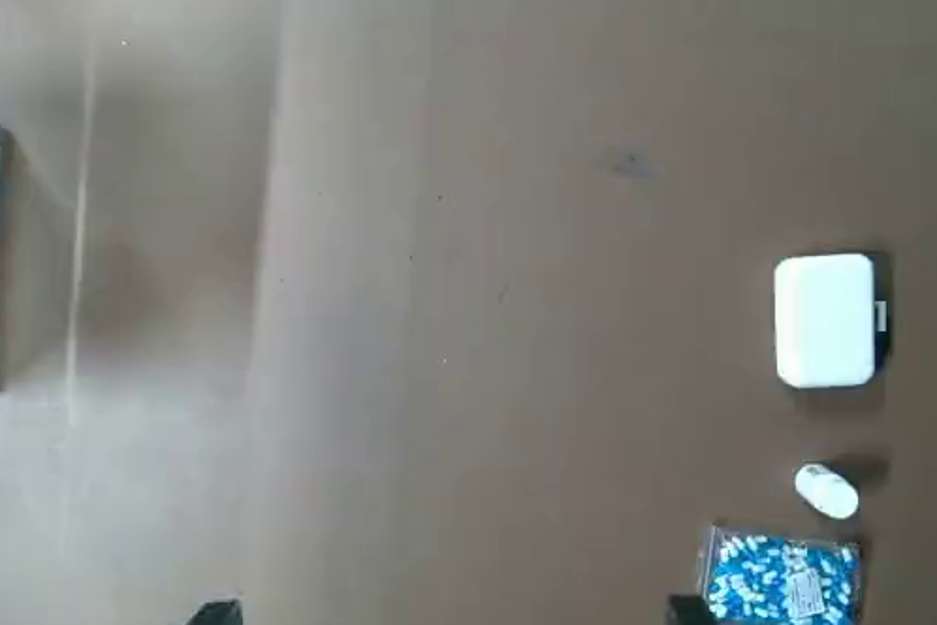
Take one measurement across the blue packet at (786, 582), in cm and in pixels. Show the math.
Real size ≈ 14.3 cm
Edges: (700, 572), (860, 591)
Size in pixels = √((860 − 700)² + (591 − 572)²) = 161 px
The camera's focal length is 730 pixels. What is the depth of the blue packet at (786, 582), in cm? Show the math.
Depth = focal length × real size / size in pixels = 730 × 14.3 / 161 = 64.8 cm
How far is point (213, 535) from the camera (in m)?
0.66
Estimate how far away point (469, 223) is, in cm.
62.6
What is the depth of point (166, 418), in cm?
65.1
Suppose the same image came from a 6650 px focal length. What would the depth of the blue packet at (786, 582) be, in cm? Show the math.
Depth = focal length × real size / size in pixels = 6650 × 14.3 / 161 = 590.7 cm
